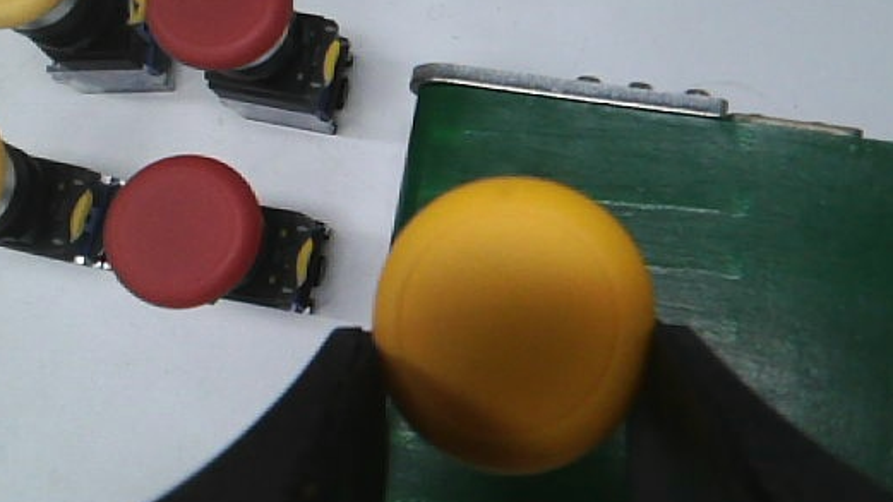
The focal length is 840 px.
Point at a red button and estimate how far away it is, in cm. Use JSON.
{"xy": [184, 221], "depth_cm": 20.4}
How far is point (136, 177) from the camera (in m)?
0.21
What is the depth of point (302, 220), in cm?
24.1
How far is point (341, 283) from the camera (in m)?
0.28
